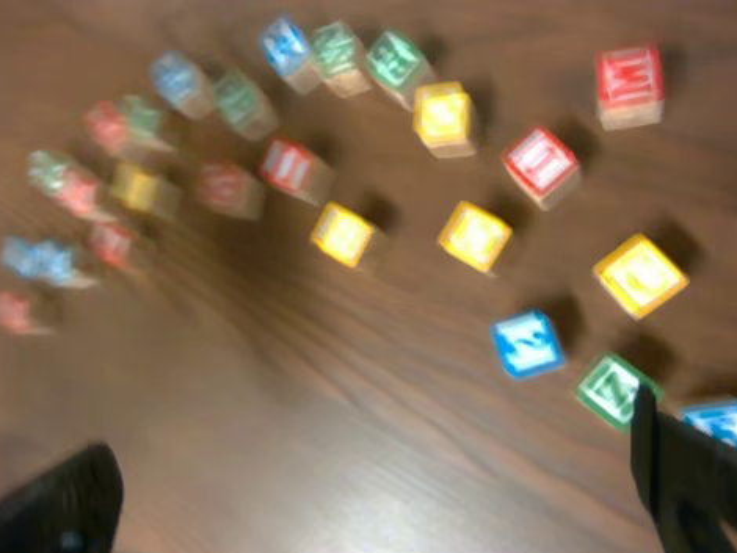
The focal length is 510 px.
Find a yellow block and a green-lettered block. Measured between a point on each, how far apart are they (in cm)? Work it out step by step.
Yellow block: at (474, 237), depth ≈ 30.3 cm
Green-lettered block: at (609, 386), depth ≈ 26.0 cm
Offset in the image plane ≈ 10.0 cm
Depth offset = 30.3 - 26.0 = 4.3 cm
Distance = √(offset in the image plane² + depth offset²) = √(10.0² + 4.3²) = 10.9 cm
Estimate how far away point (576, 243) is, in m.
0.30
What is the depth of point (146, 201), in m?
0.43
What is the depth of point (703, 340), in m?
0.27
